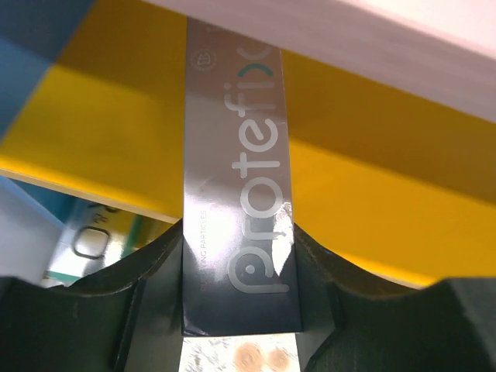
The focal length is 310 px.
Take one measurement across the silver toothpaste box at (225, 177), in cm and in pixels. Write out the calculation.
Real size ~ 4.1 cm
Endpoints: (184, 177), (290, 177)
Size in pixels = 290 - 184 = 106 px
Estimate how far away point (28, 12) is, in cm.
14.3
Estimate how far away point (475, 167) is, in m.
0.209
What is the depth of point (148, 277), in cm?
7.7
